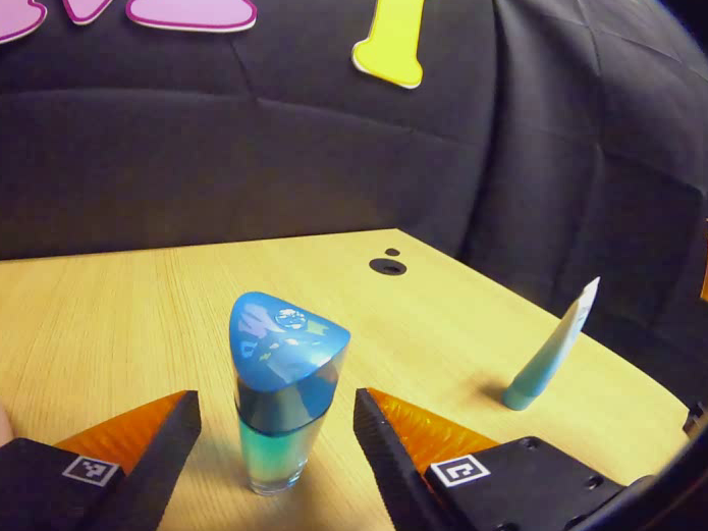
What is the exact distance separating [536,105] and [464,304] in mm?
514

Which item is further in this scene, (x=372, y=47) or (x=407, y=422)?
(x=372, y=47)

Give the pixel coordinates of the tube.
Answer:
(549,348)

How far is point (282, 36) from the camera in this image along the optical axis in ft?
0.969

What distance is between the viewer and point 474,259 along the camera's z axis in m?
0.743

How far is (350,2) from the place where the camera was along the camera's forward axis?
1.000 feet

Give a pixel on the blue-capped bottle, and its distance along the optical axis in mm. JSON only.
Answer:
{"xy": [281, 388], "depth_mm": 75}

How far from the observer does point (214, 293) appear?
346mm

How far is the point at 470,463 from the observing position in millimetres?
76

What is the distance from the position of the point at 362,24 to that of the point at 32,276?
0.593 meters

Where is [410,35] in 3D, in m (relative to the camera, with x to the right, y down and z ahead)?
(0.116, -0.398, 0.387)

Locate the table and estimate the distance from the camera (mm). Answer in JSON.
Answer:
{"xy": [116, 322], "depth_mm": 255}

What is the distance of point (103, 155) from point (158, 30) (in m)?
0.179

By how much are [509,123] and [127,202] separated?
0.729m

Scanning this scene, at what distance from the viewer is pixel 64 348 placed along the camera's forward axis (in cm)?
20.1

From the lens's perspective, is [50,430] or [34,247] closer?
[50,430]

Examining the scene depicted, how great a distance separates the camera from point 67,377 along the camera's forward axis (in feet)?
0.578

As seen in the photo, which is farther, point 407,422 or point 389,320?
point 389,320

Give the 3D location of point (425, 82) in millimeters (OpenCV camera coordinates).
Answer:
(138, -335, 454)

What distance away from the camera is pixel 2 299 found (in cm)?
20.6
